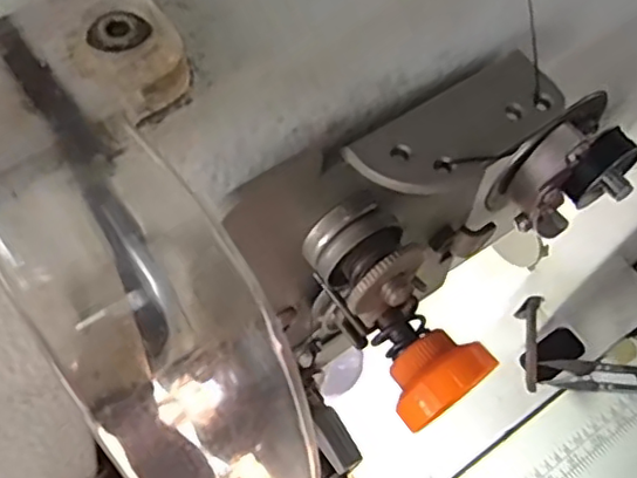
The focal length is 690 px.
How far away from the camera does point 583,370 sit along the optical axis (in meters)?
0.528

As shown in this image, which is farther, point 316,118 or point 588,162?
point 588,162

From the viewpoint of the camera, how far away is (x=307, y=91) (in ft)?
0.352

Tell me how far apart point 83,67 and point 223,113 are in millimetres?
19

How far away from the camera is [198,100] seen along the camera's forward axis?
0.319ft

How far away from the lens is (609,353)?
0.539 meters

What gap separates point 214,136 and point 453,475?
1.440ft

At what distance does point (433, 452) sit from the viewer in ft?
1.615

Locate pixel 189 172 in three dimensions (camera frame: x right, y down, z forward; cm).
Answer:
(-1.9, -0.9, 10.1)

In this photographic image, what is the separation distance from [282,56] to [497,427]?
0.451m

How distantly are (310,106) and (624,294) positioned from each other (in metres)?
0.530

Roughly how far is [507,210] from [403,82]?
79mm

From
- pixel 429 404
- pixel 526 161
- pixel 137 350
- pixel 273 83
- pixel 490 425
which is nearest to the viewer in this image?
pixel 137 350

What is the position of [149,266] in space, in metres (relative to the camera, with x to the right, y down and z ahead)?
(-0.021, 0.003, 0.084)

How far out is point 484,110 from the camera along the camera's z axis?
113 millimetres

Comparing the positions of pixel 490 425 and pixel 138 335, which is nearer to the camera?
pixel 138 335

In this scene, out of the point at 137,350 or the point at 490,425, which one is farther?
the point at 490,425

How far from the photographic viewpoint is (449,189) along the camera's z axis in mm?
107

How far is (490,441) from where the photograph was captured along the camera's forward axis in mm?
494

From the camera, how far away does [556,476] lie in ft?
1.577

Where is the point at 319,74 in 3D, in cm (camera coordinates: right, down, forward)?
(0.0, -2.5, 10.7)

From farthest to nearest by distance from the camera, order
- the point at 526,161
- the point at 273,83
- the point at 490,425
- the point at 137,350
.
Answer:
1. the point at 490,425
2. the point at 526,161
3. the point at 273,83
4. the point at 137,350
